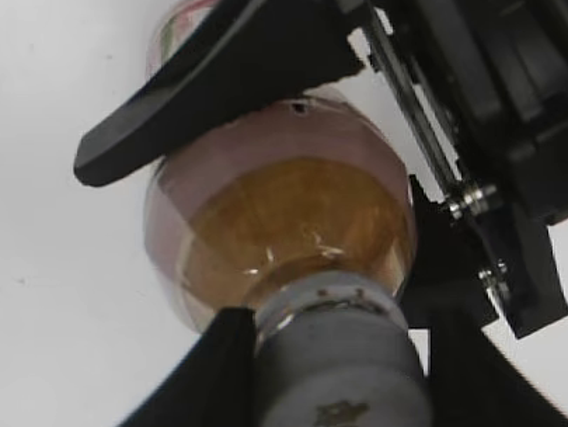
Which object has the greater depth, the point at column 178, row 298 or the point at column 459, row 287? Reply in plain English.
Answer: The point at column 459, row 287 is farther.
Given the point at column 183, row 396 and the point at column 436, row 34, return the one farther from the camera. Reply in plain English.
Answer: The point at column 436, row 34 is more distant.
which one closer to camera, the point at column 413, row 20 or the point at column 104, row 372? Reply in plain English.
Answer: It's the point at column 413, row 20.
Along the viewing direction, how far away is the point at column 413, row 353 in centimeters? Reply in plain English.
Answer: Around 10.8 cm.
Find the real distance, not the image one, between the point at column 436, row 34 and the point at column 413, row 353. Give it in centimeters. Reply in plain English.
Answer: That's roughly 6.5 cm.
